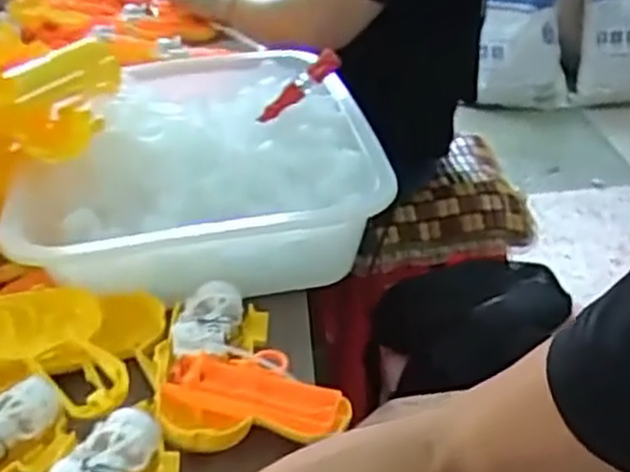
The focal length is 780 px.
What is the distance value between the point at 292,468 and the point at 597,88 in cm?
240.6

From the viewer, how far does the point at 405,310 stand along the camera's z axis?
3.177 ft

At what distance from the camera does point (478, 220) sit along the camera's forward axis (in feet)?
3.894

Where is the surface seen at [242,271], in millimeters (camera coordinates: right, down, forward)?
(-55, 27, 587)

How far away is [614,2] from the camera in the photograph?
237.5 cm

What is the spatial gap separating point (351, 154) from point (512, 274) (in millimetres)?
465

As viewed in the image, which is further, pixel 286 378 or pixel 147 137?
pixel 147 137

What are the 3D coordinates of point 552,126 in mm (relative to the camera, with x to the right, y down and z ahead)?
(702, -325, 2273)

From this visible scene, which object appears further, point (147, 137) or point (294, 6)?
point (294, 6)

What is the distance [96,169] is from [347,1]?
550 millimetres

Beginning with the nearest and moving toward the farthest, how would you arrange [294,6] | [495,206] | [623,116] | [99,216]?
1. [99,216]
2. [294,6]
3. [495,206]
4. [623,116]

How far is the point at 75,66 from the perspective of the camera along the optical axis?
70.6 cm

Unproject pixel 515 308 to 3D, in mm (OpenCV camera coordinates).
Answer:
(260, 94, 994)

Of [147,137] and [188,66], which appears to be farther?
[188,66]

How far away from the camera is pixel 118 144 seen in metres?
0.631

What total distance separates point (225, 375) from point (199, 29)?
0.776 m

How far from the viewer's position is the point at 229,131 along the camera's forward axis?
0.674m

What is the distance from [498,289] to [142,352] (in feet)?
1.935

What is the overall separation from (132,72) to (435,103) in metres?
0.589

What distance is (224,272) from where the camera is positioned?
58.4 centimetres

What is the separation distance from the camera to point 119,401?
0.501 m

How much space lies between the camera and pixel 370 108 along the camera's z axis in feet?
3.981

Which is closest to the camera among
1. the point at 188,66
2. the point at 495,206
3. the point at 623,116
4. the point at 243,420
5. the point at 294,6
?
the point at 243,420
